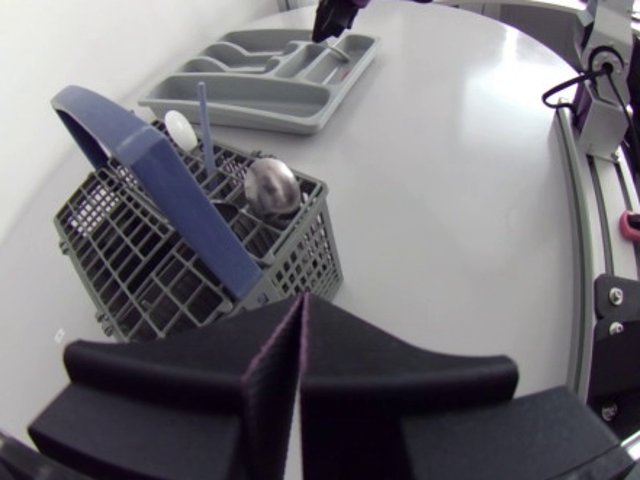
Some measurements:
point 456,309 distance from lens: 25.2 centimetres
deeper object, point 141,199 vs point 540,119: point 540,119
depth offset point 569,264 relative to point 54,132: -27.1 centimetres
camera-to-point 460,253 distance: 28.0 centimetres
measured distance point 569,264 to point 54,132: 89.9 centimetres
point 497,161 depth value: 33.1 centimetres
